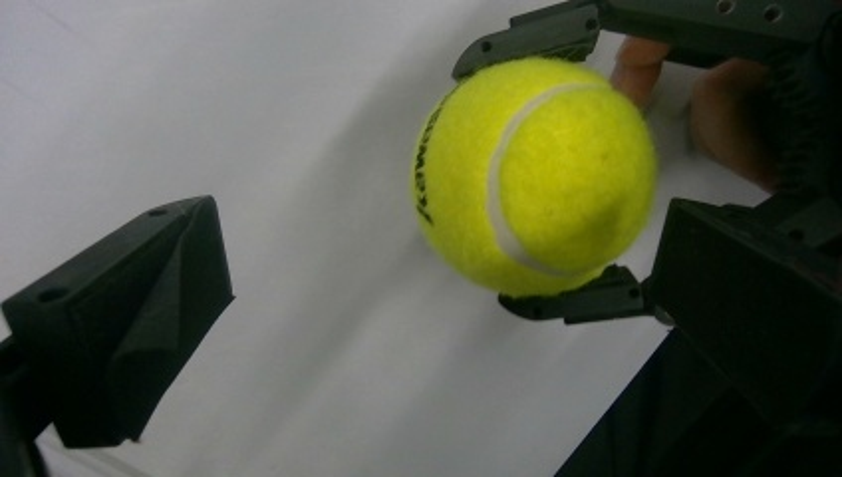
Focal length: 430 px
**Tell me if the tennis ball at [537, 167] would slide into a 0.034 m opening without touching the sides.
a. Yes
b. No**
b

